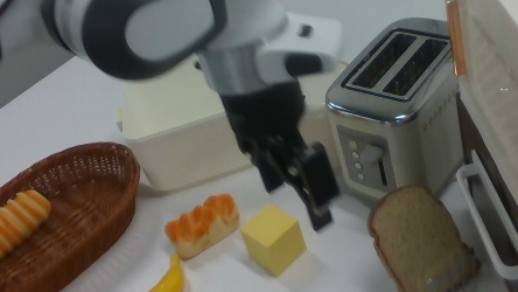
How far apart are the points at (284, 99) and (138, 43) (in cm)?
16.3
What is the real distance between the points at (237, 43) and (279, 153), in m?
0.131
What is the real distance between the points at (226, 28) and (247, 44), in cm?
2.3
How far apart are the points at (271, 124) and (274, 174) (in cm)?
13.7
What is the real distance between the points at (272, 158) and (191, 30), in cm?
17.9
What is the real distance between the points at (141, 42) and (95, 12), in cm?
3.9
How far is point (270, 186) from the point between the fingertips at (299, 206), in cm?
4.5
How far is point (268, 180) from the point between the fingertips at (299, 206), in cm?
4.7
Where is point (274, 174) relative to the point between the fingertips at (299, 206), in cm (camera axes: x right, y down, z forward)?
-2.6, -2.8, 2.8
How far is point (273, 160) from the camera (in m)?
0.663
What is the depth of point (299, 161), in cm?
62.6
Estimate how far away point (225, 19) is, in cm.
57.1
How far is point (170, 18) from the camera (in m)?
0.525
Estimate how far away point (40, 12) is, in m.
0.588
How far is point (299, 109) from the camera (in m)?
0.651
